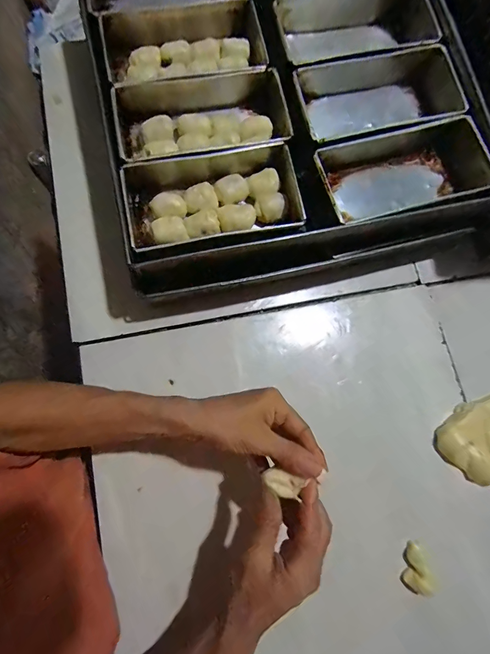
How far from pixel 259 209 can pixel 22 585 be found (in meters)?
0.488

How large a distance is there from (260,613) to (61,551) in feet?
0.741

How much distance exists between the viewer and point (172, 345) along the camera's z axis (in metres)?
0.435

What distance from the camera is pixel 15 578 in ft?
0.980

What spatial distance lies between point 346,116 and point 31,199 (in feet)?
1.479

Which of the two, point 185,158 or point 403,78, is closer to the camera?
point 185,158

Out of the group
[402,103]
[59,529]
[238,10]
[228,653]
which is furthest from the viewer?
[402,103]

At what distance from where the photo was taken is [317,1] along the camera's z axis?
44.7cm

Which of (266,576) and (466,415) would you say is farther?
(466,415)

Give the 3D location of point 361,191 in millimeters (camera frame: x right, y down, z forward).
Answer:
(145, -177, 447)

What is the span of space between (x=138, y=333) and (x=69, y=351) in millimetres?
96

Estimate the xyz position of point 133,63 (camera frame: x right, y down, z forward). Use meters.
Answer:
(-0.152, -0.343, 0.410)

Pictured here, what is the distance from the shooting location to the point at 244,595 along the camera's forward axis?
0.917ft

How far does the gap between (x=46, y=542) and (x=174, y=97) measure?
0.557 metres

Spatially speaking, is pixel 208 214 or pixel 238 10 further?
pixel 238 10

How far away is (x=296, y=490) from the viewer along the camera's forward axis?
0.306 meters

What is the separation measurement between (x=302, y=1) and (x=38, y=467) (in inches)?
26.36

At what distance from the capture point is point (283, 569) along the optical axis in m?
0.279

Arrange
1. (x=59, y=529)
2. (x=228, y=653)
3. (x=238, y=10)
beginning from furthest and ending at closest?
1. (x=238, y=10)
2. (x=59, y=529)
3. (x=228, y=653)

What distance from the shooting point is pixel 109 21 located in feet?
1.280

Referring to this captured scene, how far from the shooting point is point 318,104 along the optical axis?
47.3cm

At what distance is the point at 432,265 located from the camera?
19.85 inches

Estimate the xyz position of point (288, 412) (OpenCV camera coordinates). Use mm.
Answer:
(36, 83, 315)
